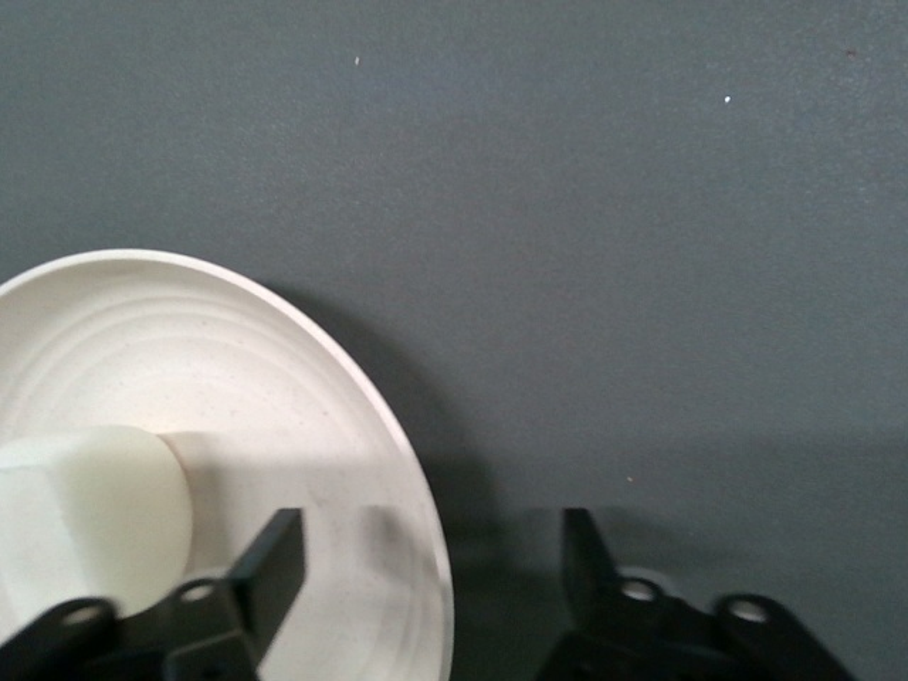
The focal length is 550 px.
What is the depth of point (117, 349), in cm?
18.1
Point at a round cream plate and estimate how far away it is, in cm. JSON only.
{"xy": [162, 344], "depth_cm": 17.8}
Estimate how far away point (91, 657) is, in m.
0.098
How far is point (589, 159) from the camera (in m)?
0.155
